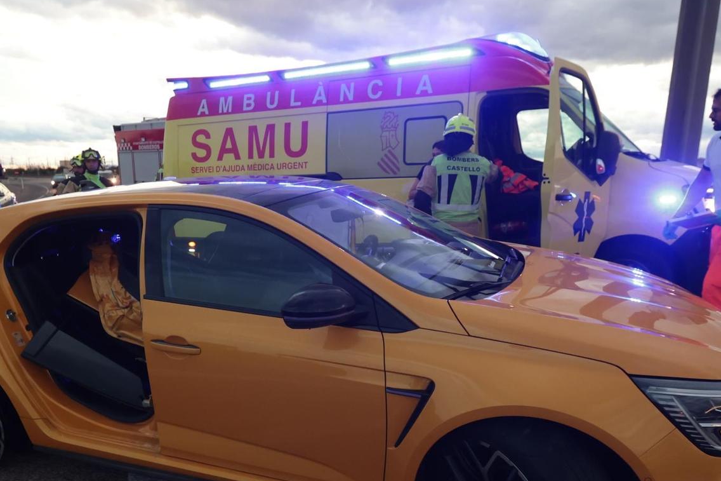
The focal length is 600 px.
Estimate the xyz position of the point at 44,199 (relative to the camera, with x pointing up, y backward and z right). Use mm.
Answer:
(203, -3029, -1606)

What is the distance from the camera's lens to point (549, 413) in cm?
194

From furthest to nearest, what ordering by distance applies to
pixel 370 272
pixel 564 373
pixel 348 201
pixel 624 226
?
pixel 624 226
pixel 348 201
pixel 370 272
pixel 564 373

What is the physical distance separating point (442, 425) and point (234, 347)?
866mm

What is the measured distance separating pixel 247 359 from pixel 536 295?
1166 mm

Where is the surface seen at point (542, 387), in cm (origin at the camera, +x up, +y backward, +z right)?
(-48, -196, 59)

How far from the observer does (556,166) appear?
555cm

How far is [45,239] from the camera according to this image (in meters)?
3.31

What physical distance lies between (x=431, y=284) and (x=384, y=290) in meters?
0.25

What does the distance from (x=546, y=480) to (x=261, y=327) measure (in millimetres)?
1167

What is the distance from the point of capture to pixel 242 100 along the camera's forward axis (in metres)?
7.35

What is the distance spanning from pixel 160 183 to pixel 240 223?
71 cm

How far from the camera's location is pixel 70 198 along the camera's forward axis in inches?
115

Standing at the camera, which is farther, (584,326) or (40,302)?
(40,302)

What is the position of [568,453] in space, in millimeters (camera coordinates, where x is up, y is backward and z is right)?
(-699, -1955, 682)

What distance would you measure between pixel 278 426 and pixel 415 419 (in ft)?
1.87

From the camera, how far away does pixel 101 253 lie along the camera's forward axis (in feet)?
11.0

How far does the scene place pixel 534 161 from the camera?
237 inches

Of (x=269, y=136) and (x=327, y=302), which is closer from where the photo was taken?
(x=327, y=302)

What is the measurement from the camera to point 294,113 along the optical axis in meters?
6.90

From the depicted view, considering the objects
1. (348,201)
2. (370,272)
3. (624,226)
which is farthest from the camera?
(624,226)

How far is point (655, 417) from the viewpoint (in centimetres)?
191

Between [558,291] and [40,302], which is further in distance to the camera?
[40,302]
